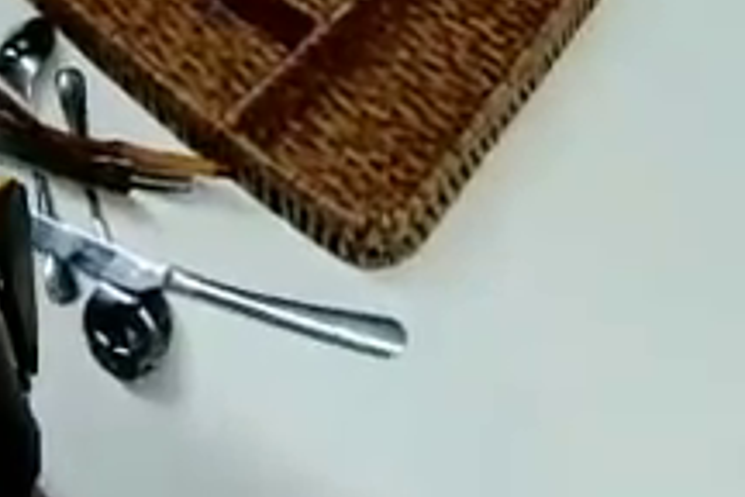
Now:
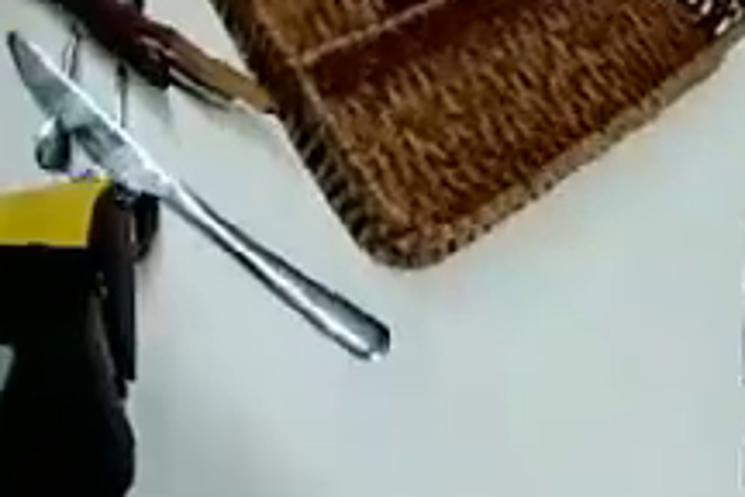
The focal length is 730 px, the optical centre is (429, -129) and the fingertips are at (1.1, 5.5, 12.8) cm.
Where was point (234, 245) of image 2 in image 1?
[239, 301]
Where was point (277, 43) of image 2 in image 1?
[202, 114]
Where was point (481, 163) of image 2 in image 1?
[420, 151]
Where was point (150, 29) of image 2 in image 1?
[99, 148]
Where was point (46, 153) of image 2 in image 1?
[55, 287]
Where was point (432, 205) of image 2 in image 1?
[389, 202]
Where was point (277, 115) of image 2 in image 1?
[228, 176]
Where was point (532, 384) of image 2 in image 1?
[541, 323]
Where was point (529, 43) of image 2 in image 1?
[426, 33]
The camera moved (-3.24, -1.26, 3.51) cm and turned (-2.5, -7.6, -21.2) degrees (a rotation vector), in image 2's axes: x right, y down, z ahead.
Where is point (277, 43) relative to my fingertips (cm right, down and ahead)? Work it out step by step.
In image 1: (202, 114)
Lens distortion: too large to triangulate
Estimated depth ≈ 30.6 cm
Right of the camera ≈ -6.6 cm
Down from the camera ≈ 7.5 cm
From the fingertips = (right, down, depth) − fingertips = (-6.6, 7.5, 30.6) − (1.1, 5.5, 12.8) = (-7.7, 2.0, 17.8) cm
Is that point where the fingertips would close? no
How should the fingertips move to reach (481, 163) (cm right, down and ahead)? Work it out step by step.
In image 1: (420, 151)
Lens distortion: too large to triangulate
Estimated depth ≈ 33.0 cm
Right of the camera ≈ 2.5 cm
Down from the camera ≈ 14.1 cm
From the fingertips = (right, down, depth) − fingertips = (2.5, 14.1, 33.0) − (1.1, 5.5, 12.8) = (1.4, 8.6, 20.2) cm
Is that point where the fingertips would close? no
